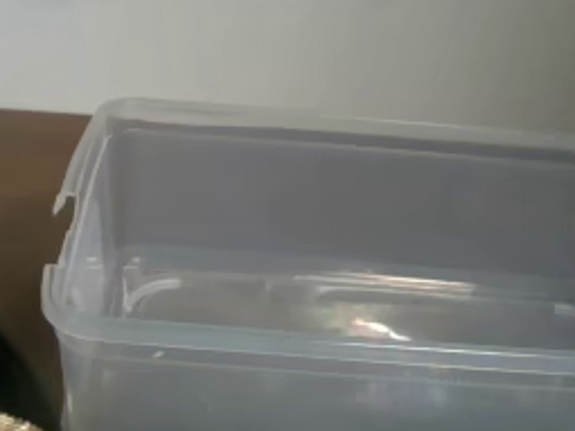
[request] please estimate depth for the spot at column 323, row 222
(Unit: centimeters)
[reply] The depth is 42.2 cm.
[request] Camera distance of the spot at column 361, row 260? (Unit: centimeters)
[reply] That's 43.8 cm.
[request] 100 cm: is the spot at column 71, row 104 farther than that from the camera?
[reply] No.
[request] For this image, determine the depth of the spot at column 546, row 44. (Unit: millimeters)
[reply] 630 mm, roughly.
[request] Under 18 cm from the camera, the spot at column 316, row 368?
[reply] No.
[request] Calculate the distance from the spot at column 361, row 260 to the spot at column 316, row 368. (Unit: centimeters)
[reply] roughly 20.8 cm
